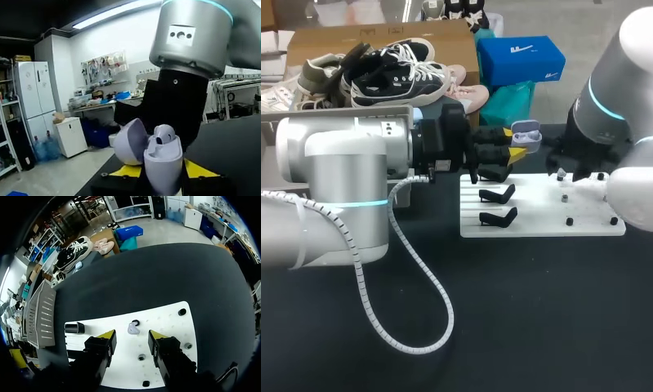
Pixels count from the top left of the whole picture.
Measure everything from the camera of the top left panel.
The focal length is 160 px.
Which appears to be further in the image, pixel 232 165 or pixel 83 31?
pixel 83 31

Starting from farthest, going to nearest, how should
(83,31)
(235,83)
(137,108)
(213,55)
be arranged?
(83,31)
(235,83)
(137,108)
(213,55)

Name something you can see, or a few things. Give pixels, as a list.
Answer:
- lavender earbud case (161, 175)

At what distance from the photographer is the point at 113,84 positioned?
3.457m

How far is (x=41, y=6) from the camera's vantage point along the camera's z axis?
9.880 ft

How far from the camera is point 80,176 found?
75.26 inches

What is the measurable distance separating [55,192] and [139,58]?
9.007ft

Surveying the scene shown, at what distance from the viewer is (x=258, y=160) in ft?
0.859

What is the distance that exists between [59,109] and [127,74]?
5.504ft

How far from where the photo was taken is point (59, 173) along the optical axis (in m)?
2.040

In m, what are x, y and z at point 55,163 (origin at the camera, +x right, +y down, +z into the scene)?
(-1.351, 1.084, 2.446)

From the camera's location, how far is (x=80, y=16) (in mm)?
3130

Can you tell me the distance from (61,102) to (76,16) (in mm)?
1897

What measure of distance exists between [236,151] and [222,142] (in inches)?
2.98

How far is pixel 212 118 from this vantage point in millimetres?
2909

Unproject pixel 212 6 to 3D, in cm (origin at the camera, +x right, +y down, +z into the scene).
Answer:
(8.3, -10.1, 14.0)

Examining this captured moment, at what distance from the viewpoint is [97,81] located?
3594mm

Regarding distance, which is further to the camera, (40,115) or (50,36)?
(50,36)
